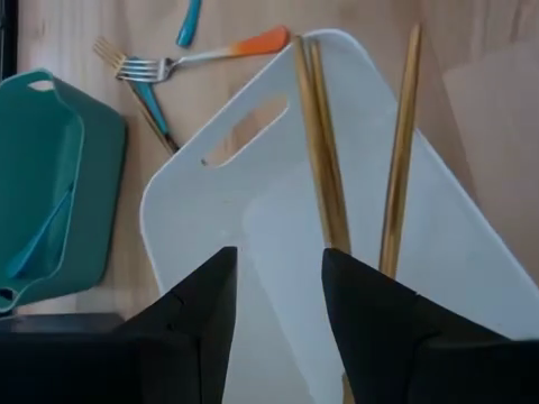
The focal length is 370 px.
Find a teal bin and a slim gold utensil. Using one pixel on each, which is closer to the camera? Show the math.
Teal bin: pixel (54, 136), depth ≈ 41.4 cm
Slim gold utensil: pixel (409, 89), depth ≈ 13.8 cm
Comparison: 13.8 < 41.4
Answer: slim gold utensil
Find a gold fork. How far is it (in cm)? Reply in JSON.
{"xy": [113, 57], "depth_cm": 38.3}
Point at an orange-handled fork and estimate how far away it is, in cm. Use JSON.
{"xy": [139, 71], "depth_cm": 35.2}
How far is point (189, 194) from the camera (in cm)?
21.2
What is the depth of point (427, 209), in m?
0.189
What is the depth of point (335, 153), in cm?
15.3
